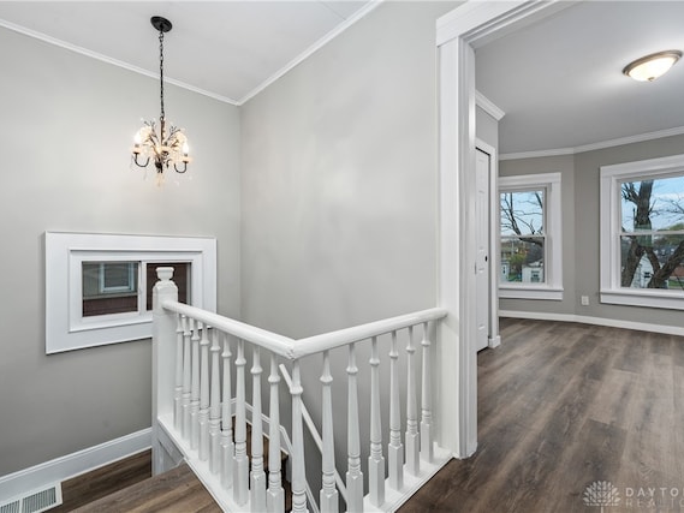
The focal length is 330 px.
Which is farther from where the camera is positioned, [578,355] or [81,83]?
[578,355]

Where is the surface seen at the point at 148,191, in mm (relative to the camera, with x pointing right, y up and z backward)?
(-1574, 527, -2593)

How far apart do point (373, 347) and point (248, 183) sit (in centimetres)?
228

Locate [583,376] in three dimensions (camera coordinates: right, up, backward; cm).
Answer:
(193, -96, -266)

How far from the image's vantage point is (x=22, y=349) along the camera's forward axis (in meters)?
2.07

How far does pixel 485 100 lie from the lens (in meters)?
3.07

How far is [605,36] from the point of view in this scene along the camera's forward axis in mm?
2222

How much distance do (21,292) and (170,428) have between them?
1.33 m

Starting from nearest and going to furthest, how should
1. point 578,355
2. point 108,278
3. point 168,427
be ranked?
point 168,427
point 108,278
point 578,355

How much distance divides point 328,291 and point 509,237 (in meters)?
3.88

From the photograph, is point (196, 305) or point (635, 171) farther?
point (635, 171)

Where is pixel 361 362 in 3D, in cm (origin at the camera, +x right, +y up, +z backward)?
(12, -66, -205)

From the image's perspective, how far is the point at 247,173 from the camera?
120 inches

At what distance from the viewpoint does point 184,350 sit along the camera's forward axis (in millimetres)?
1939

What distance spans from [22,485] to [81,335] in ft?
3.19

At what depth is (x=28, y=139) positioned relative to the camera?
2.09m

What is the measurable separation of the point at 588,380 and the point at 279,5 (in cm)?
343

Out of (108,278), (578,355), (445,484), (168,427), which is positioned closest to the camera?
(445,484)

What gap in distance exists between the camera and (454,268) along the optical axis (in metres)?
1.55

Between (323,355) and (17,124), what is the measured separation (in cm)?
254

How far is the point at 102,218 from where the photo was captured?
7.80 feet

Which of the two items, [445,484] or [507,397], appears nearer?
[445,484]

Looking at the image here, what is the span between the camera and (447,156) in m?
1.57
